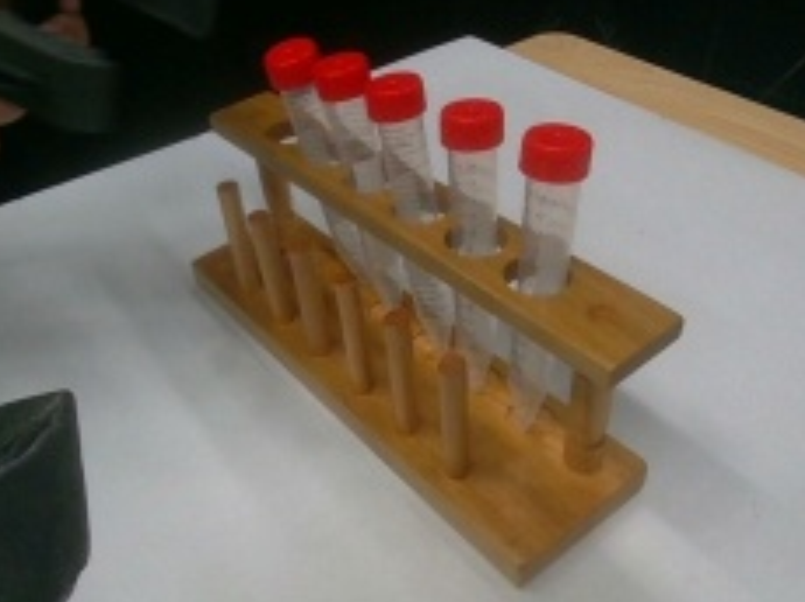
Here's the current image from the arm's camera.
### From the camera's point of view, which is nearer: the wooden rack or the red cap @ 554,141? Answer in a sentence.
Of the wooden rack and the red cap @ 554,141, the lower depth value goes to the red cap.

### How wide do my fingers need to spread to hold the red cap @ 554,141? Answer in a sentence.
The physical width of the red cap @ 554,141 comes out to 0.7 in.

